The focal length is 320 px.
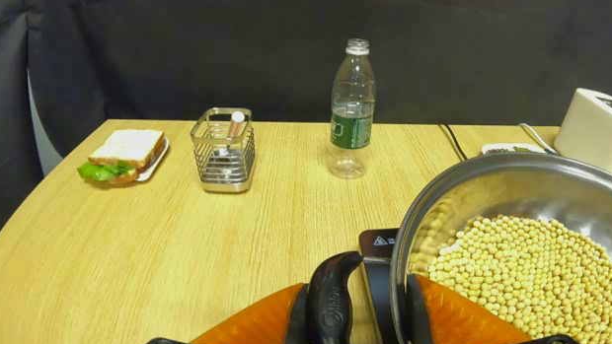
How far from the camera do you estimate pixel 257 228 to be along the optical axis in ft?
1.351

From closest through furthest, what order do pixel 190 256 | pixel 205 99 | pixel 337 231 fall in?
pixel 190 256 → pixel 337 231 → pixel 205 99

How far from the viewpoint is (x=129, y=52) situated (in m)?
0.651

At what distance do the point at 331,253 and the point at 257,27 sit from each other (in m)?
0.536

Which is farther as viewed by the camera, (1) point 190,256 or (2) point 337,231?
(2) point 337,231

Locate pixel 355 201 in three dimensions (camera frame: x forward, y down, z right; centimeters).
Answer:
(45.5, 5.0, 7.1)

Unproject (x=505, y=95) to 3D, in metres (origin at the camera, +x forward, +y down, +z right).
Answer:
(0.680, -0.218, 0.519)

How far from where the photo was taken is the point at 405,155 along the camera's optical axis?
1.827ft

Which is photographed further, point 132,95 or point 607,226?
point 132,95

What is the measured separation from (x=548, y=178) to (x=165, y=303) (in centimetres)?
40.9

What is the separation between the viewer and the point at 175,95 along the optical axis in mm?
726

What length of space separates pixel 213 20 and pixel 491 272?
2.288ft

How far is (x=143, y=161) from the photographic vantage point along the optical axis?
1.527 ft

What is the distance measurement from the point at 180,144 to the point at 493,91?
75.0 cm

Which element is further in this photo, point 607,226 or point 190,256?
point 190,256

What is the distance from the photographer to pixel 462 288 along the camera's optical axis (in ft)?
0.625

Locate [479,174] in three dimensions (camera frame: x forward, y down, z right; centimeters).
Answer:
(21.0, 0.6, 12.8)

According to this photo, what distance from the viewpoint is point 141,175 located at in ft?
1.560

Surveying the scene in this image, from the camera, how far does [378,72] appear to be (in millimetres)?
666

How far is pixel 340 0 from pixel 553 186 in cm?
56.9

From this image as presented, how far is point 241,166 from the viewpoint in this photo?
455mm

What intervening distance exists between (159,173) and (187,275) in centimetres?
23.6

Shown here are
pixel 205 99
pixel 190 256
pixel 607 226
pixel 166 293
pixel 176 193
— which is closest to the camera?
pixel 607 226
